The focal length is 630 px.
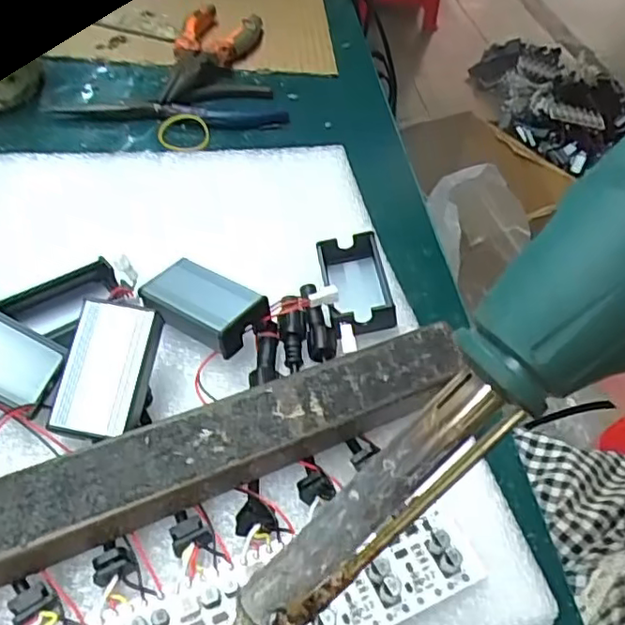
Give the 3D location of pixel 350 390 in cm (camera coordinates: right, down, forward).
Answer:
(1.5, 3.0, 24.6)

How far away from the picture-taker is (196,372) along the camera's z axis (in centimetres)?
26.5

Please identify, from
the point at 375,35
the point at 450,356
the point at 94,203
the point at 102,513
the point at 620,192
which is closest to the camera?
the point at 620,192

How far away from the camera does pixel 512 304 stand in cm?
14.4

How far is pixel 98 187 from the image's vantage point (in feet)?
1.16

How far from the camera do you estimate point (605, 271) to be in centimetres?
13.6

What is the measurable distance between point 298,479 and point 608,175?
0.494ft

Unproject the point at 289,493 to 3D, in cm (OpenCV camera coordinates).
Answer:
(-0.8, 6.6, 23.3)

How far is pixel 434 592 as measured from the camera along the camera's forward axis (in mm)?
210

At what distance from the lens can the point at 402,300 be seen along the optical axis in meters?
0.31

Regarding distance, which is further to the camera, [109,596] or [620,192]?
[109,596]

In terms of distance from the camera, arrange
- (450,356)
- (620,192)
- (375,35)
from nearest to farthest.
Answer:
(620,192)
(450,356)
(375,35)

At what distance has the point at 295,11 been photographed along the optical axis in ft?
1.73

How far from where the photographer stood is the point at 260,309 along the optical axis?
10.48 inches

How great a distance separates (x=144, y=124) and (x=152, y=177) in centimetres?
7.0

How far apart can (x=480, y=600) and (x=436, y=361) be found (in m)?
0.09

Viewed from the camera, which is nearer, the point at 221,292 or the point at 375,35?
the point at 221,292

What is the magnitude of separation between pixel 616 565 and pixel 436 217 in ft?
1.52

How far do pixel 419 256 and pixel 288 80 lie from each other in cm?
19.2

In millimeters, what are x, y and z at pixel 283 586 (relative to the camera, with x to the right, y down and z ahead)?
(-7, 67, 155)

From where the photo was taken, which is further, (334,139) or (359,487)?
(334,139)

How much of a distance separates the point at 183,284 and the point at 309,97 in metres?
0.24

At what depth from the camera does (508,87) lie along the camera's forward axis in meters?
1.86
